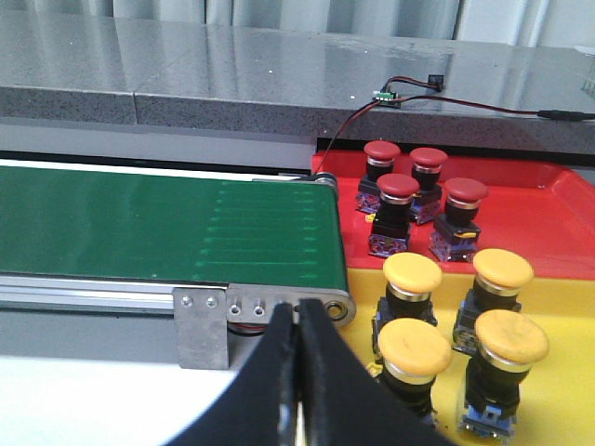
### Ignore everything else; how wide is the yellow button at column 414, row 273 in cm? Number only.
3.6

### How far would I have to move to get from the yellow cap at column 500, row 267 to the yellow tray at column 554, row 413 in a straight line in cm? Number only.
9.9

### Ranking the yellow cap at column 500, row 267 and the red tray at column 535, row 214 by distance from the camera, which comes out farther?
red tray

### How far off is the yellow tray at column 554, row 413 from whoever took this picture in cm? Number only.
29.7

